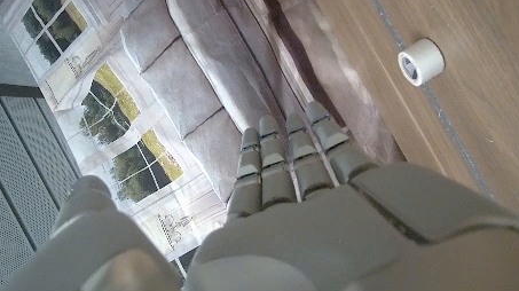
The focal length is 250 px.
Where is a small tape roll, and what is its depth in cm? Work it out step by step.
Position in the image: (421, 59)
Edge pixels: (411, 46), (431, 78)
Apparent size = √((431 - 411)² + (78 - 46)²) = 38 px
Actual size ≈ 3.8 cm
Distance from the camera = focal length × actual size / apparent size = 250 × 3.8 / 38 = 25.0 cm
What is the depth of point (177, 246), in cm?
74.5
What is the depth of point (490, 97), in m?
0.225
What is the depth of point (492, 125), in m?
0.243
